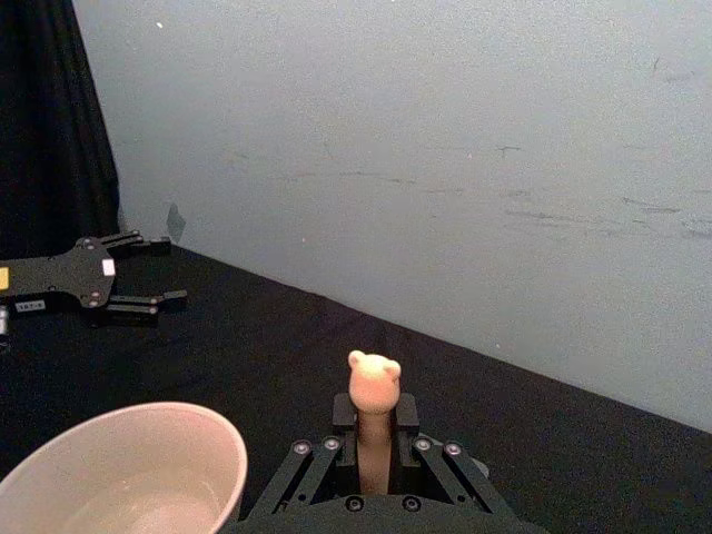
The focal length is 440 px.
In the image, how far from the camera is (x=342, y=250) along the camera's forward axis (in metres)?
0.57

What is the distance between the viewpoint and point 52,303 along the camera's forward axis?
336 millimetres

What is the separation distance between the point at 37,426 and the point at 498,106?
502mm

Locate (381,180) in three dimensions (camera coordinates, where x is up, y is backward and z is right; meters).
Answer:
(0.100, -0.505, 0.032)

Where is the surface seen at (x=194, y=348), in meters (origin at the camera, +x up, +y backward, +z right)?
(-0.093, -0.496, -0.181)

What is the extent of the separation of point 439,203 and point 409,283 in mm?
107

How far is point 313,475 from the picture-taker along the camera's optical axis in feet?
0.39

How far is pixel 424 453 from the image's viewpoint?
129mm

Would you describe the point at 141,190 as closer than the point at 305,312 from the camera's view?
No

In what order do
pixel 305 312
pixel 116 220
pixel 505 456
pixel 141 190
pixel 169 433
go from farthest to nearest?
pixel 116 220 > pixel 141 190 > pixel 305 312 > pixel 505 456 > pixel 169 433

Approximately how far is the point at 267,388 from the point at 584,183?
1.132 feet

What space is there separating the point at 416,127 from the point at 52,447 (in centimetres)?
40.6

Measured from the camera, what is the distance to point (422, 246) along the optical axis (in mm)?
496

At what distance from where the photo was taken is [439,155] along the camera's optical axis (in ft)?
1.48

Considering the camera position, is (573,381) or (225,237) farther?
(225,237)

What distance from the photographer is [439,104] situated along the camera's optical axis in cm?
43.4

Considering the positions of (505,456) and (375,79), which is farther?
(375,79)

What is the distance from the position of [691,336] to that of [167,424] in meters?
0.41

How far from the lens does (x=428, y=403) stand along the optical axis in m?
0.40

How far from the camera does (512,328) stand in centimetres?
45.7

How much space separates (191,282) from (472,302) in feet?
1.40

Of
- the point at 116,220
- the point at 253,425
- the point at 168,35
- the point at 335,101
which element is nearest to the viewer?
the point at 253,425

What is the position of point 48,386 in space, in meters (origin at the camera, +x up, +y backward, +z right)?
(-0.119, -0.433, -0.304)
